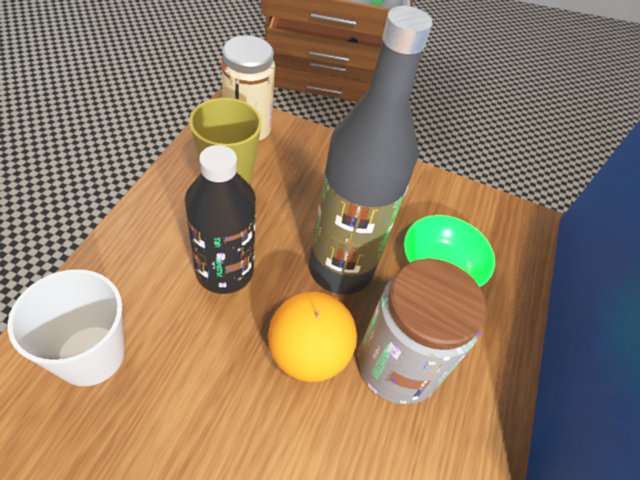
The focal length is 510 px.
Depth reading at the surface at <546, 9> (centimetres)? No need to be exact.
282
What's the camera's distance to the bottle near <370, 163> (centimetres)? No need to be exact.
40
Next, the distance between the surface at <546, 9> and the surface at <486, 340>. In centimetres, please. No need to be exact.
288
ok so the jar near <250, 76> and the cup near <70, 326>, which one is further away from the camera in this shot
jar
